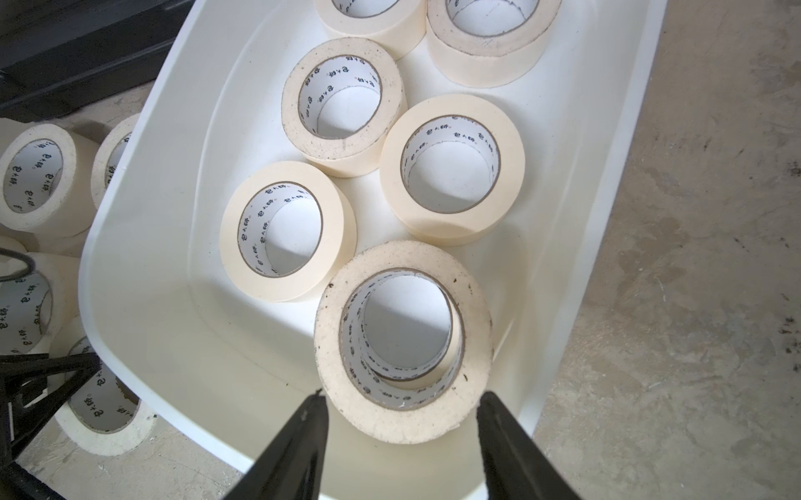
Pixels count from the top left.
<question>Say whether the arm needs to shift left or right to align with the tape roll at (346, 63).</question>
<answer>The answer is left.</answer>
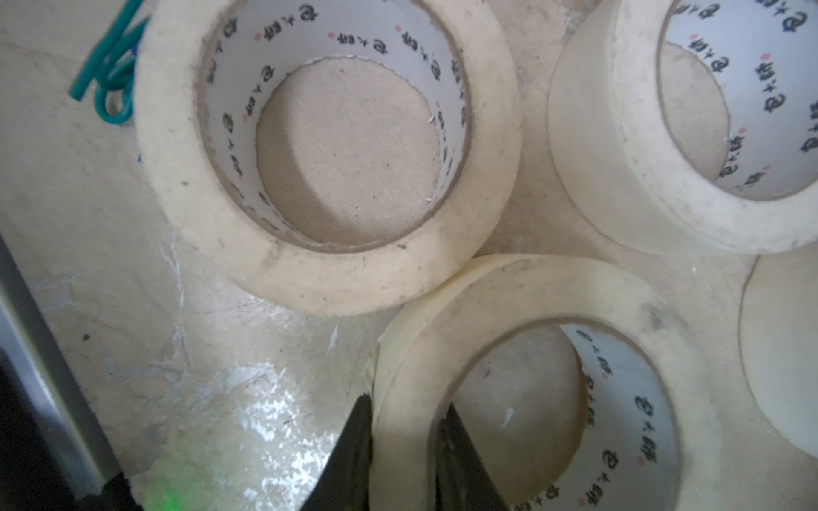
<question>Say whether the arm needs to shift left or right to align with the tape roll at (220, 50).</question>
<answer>The answer is left.</answer>
